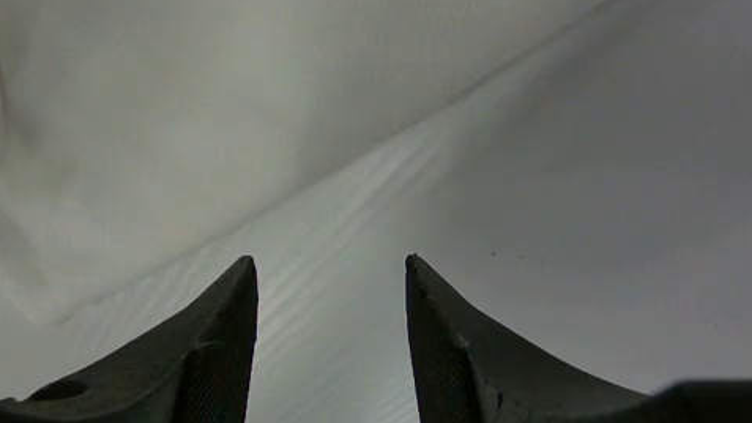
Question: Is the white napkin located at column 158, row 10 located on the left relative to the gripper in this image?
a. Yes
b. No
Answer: a.

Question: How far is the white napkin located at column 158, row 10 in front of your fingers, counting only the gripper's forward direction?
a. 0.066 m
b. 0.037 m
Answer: a.

